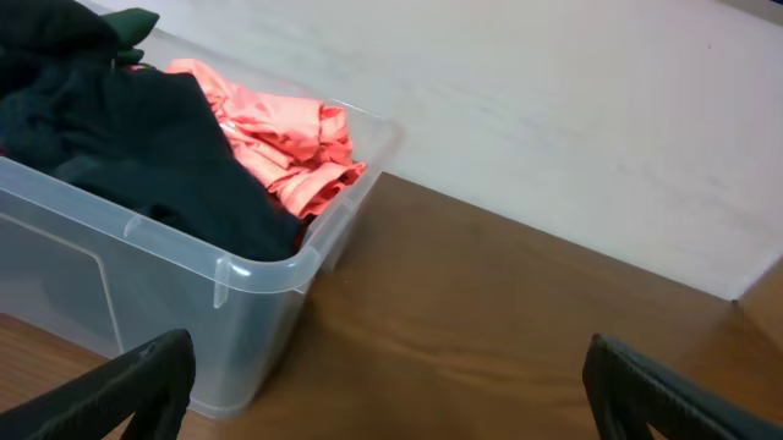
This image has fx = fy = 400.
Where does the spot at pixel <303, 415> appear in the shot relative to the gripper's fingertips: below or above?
Below.

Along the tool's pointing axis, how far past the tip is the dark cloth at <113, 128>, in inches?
6.6 inches.

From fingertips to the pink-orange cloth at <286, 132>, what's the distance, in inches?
10.4 inches.

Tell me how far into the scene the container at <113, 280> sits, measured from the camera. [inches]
7.7 inches.

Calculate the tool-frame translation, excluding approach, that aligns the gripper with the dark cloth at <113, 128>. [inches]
6.7 inches to the left / 0.8 inches up.

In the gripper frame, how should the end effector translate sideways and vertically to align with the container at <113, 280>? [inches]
5.4 inches to the left / 1.5 inches down.

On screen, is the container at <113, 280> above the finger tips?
Yes.

